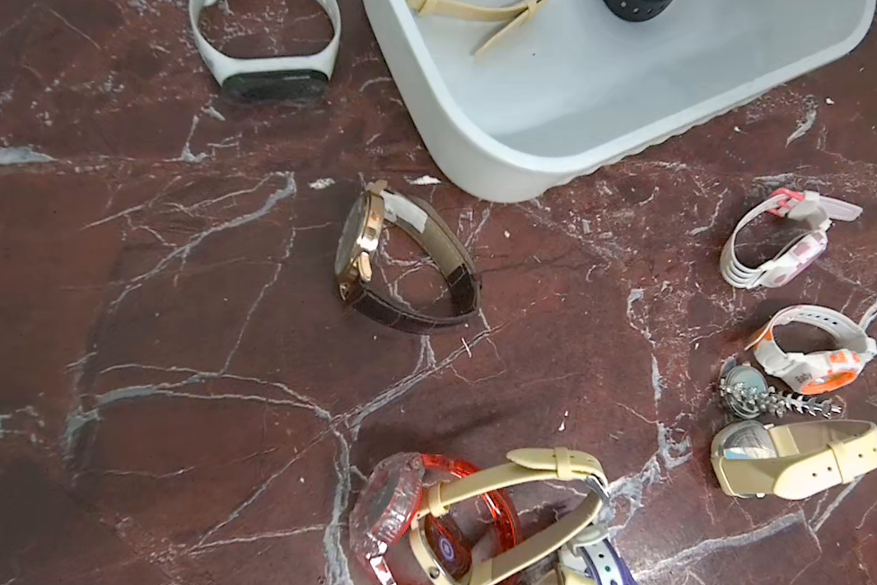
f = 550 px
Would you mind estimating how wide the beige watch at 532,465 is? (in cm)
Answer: 4.2 centimeters.
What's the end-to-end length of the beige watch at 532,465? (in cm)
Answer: 7.9 centimeters.
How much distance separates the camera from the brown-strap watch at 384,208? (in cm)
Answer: 23.0 centimeters.
